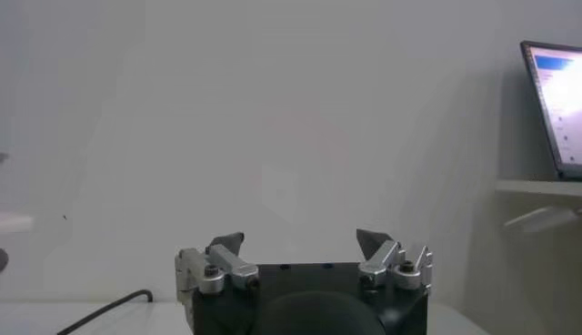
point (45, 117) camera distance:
44.7 cm
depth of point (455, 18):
54.6 cm
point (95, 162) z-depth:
45.9 cm
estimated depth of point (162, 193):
47.5 cm
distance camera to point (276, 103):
49.7 cm
